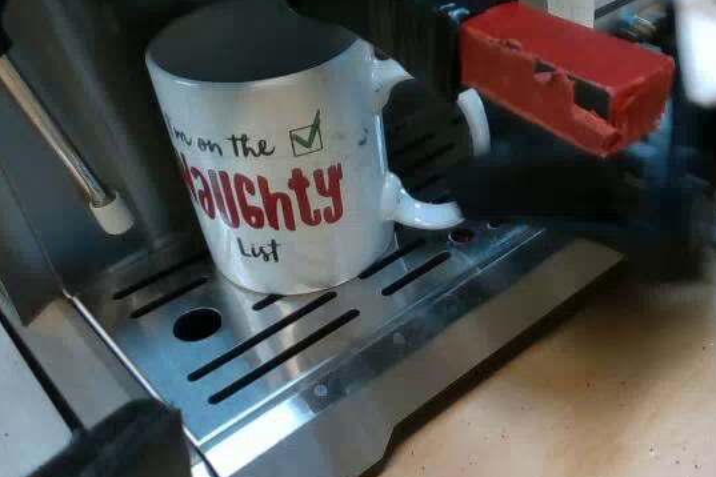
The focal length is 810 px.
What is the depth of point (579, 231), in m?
0.276
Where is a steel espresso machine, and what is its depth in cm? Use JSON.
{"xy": [122, 305], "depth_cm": 33.1}
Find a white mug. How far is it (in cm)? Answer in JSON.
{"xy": [272, 95], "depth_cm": 27.0}
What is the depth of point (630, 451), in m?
0.326
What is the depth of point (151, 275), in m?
0.343
